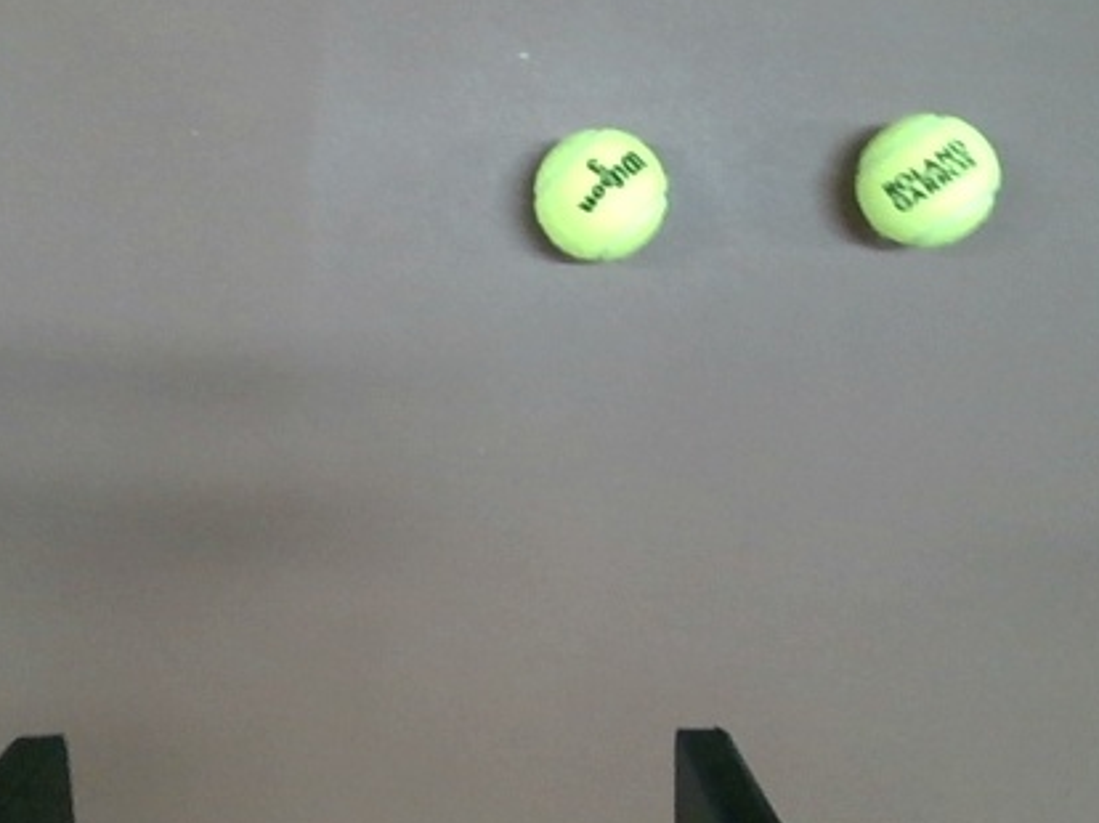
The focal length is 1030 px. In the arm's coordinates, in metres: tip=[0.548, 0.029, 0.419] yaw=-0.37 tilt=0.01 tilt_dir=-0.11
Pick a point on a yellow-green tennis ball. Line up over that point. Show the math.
Yellow-green tennis ball: at (603, 187)
Going straight down, the gripper lands at: (408, 398)
Error right in the image ~ 0.103 m
Error up in the image ~ 0.113 m
Image right, in the arm's axes = (cos(yaw), sin(yaw)) = (cos(-0.37), sin(-0.37)) = (0.932, -0.362)
Image up, in the arm's axes = (-sin(yaw), cos(yaw)) = (0.362, 0.932)
Move = error right * image right + error up * image up = 0.103 * (0.932, -0.362) + 0.113 * (0.362, 0.932) = (0.137, 0.068) m
Target = tip + move = (0.548, 0.029) + (0.137, 0.068) = (0.685, 0.097) m
Length of the move = sqrt(0.137**2 + 0.068**2) = 0.153 m
Lined up before moving (within 0.02 m)? 0.153 >= 0.02, so no
